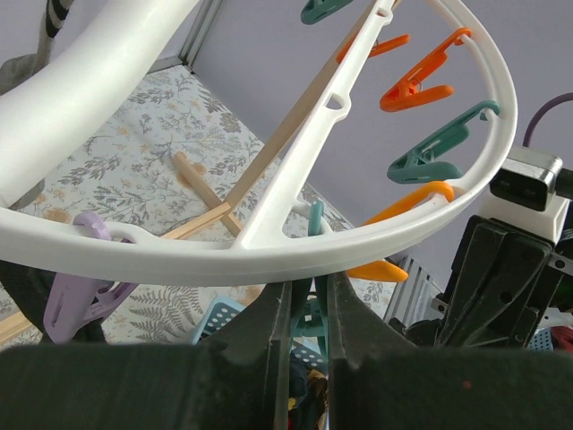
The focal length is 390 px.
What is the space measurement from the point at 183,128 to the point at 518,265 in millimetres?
678

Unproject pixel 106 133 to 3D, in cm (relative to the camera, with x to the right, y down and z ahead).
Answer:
(-30.6, -13.8, 68.0)

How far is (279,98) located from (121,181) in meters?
0.418

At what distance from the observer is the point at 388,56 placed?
742 millimetres

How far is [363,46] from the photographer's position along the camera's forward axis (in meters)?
0.194

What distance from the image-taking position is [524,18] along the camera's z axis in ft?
1.982

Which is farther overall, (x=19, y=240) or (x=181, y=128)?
(x=181, y=128)

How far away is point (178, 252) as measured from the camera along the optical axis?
0.336 feet

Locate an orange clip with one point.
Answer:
(419,81)

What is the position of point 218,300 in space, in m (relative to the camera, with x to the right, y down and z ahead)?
(-0.089, 0.114, 0.519)

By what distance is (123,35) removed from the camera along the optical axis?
138mm

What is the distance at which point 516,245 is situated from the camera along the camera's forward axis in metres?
0.259

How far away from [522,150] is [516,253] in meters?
0.074

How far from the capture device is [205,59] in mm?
937

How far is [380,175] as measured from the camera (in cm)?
87.1

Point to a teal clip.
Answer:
(307, 325)

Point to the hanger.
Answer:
[231,260]

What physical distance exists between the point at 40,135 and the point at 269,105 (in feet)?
2.740

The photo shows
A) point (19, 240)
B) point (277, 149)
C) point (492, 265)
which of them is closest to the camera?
point (19, 240)

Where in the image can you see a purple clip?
(79, 296)

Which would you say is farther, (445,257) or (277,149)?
(445,257)
